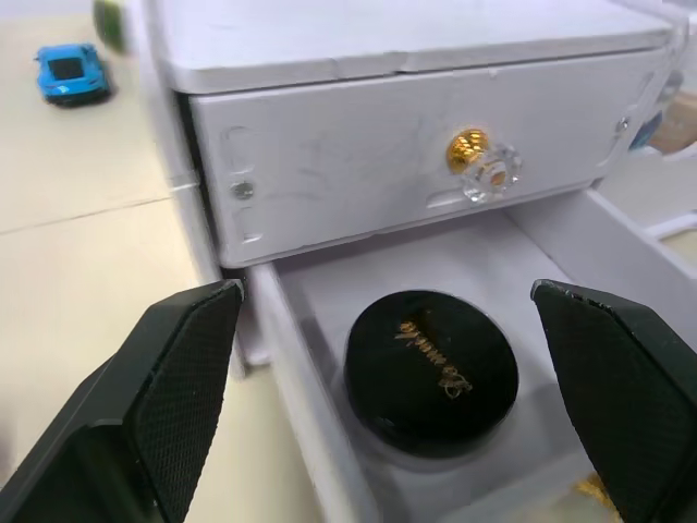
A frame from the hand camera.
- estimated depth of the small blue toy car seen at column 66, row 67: 0.342 metres.
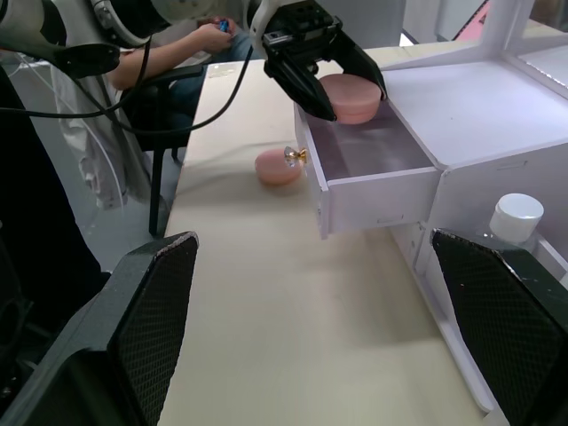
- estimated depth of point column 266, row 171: 0.429 metres.
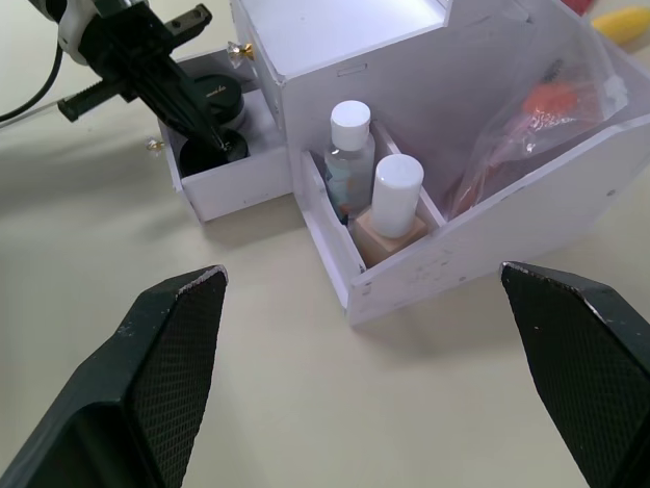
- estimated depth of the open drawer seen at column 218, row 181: 0.314 metres.
